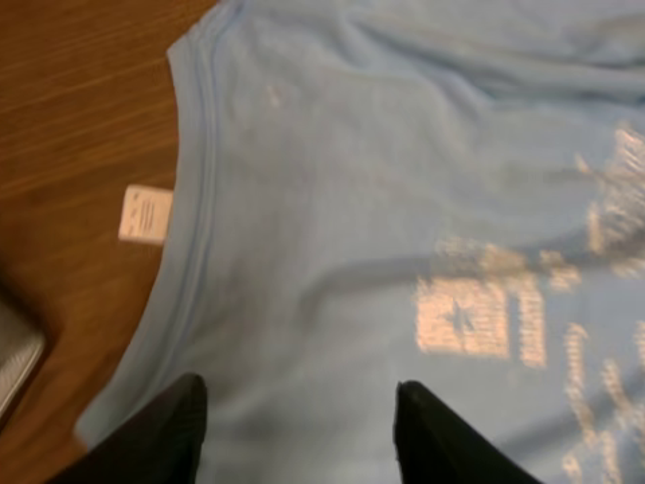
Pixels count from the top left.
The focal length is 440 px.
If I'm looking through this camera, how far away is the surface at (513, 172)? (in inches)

Roughly 9.6 inches.

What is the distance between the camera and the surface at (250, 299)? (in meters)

Roughly 0.223 meters.

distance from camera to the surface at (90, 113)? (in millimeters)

Roughly 220 millimeters.

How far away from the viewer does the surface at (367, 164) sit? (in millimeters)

Roughly 235 millimeters.

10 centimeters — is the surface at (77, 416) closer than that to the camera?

Nope.

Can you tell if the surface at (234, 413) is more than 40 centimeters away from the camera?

Nope.

